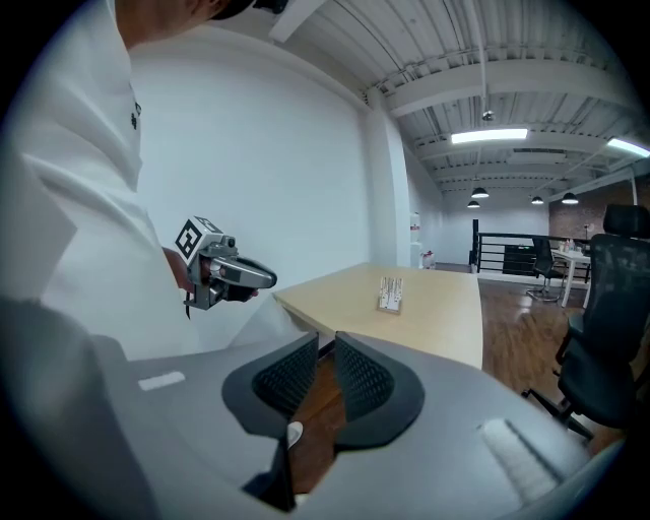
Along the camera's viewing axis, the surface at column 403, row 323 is 0.486 m out.
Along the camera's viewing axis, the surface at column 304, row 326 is 1.058 m out.
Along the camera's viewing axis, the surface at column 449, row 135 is 1.987 m out.
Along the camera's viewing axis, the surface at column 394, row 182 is 1.456 m out.
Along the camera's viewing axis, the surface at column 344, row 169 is 1.265 m out.
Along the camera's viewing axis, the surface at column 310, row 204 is 1.042 m out.
